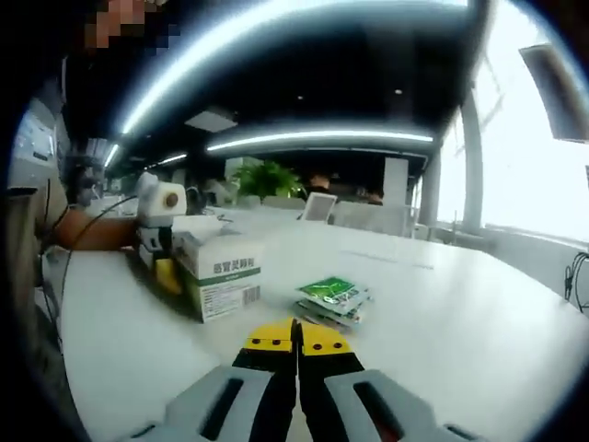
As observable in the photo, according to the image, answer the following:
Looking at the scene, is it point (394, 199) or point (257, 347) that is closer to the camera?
point (257, 347)

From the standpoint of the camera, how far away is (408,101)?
2338mm

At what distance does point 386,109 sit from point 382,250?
125.63 inches

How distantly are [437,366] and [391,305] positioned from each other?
125mm

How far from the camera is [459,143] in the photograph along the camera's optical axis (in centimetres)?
234.3

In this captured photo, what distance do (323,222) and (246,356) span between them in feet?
6.67

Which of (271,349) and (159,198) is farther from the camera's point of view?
(159,198)

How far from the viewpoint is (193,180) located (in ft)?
14.38

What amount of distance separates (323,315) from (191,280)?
132 mm

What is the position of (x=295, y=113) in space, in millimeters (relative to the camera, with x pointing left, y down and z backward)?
(158, -2121, -3185)

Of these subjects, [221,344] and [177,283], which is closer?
[221,344]

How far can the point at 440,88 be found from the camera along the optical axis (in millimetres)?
1776

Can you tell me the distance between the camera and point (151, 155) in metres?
3.82

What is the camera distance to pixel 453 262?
47.1 centimetres

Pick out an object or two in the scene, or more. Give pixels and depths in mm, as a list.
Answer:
- box (221, 274): 158 mm

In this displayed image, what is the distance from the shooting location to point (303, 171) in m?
4.82

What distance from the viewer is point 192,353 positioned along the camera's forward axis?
0.351ft

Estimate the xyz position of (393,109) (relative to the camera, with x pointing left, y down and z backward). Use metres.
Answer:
(-1.531, -2.036, -2.638)
